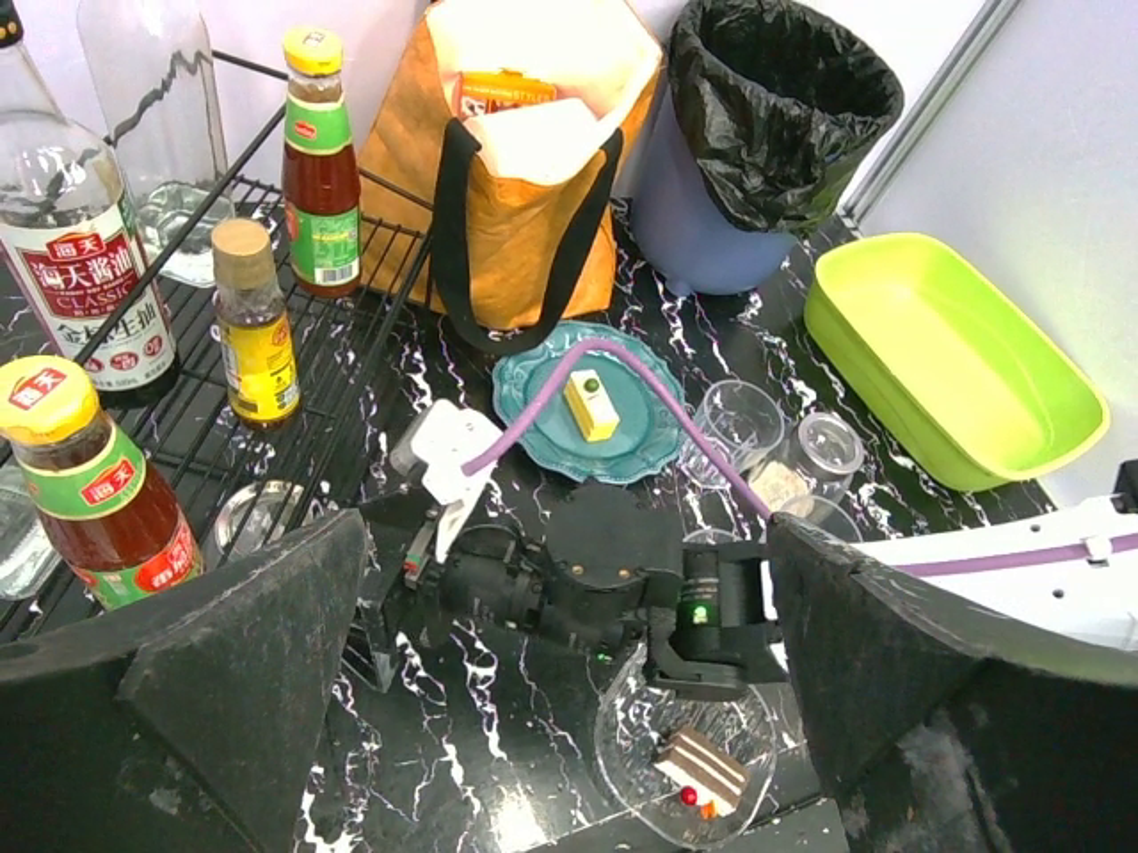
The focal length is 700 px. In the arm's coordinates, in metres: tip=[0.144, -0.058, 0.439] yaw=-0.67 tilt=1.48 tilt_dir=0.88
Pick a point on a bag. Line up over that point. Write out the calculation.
Bag: pixel (516, 182)
Going straight down, the gripper lands at: (420, 793)
Offset right in the picture ≈ 0.005 m
Offset up in the picture ≈ 0.383 m
Picture right, in the arm's axes = (cos(yaw), sin(yaw)) = (cos(-0.67), sin(-0.67)) = (0.784, -0.621)
Picture up, in the arm's axes = (-sin(yaw), cos(yaw)) = (0.621, 0.784)
Move = offset right × picture right + offset up × picture up = 0.005 × (0.784, -0.621) + 0.383 × (0.621, 0.784) = (0.242, 0.297) m
New position = tip + move = (0.144, -0.058) + (0.242, 0.297) = (0.386, 0.239) m
Distance to move = √(0.242² + 0.297²) = 0.383 m
Lined up before the move (within 0.02 m)? 0.383 ≥ 0.02, so no
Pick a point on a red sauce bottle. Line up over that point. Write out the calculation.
Red sauce bottle: pixel (112, 519)
Going straight down, the gripper lands at: (420, 793)
Offset right in the picture ≈ -0.157 m
Offset up in the picture ≈ 0.067 m
Picture right, in the arm's axes = (cos(yaw), sin(yaw)) = (cos(-0.67), sin(-0.67)) = (0.784, -0.621)
Picture up, in the arm's axes = (-sin(yaw), cos(yaw)) = (0.621, 0.784)
Move = offset right × picture right + offset up × picture up = -0.157 × (0.784, -0.621) + 0.067 × (0.621, 0.784) = (-0.081, 0.150) m
New position = tip + move = (0.144, -0.058) + (-0.081, 0.150) = (0.063, 0.092) m
Distance to move = √((-0.081)² + 0.150²) = 0.170 m
Lined up before the move (within 0.02 m)? 0.170 ≥ 0.02, so no
